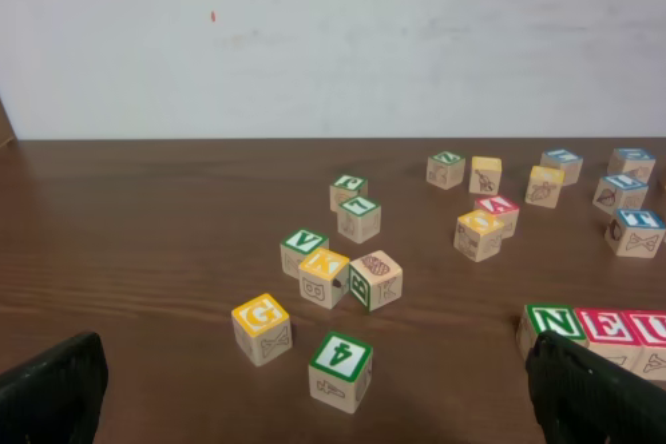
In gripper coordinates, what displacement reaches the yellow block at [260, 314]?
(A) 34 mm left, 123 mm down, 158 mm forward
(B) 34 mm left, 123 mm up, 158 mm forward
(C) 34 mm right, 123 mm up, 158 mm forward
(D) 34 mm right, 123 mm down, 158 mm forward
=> A
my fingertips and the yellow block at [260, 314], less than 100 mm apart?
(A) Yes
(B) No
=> B
